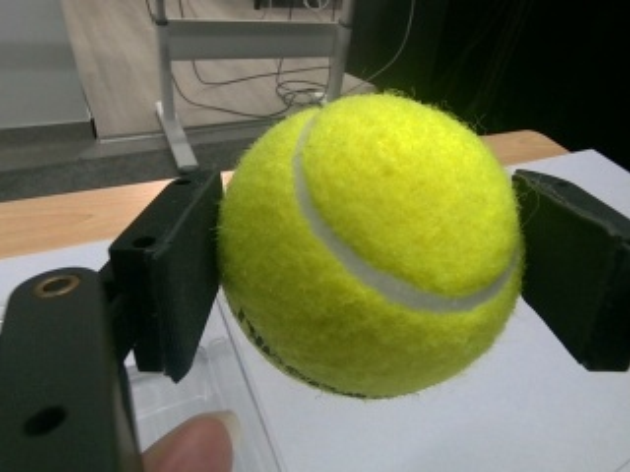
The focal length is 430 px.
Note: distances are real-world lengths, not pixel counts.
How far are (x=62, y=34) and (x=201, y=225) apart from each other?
1686mm

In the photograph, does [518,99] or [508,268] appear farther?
[518,99]

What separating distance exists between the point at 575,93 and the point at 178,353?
1.516 meters

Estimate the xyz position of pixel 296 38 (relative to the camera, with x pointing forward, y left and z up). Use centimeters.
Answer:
(182.2, 7.8, 84.3)

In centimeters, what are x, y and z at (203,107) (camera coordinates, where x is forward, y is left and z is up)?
(200.7, 51.3, 59.8)

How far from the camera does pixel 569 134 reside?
1316 mm

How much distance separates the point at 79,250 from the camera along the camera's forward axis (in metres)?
0.337

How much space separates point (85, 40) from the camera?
2421mm

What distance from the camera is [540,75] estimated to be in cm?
136.2

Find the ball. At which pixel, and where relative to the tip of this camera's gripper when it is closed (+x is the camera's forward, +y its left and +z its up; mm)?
[369, 240], offset (-44, 3, -5)

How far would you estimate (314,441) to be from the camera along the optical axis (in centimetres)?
24.4

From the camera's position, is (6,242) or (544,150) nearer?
(6,242)

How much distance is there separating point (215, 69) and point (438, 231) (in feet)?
8.289

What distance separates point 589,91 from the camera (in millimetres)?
1220

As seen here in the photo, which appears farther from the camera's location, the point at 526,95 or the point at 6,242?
the point at 526,95

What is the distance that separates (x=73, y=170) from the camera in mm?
1520

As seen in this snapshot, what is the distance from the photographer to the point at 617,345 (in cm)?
7.7

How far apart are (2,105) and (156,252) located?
5.894 feet
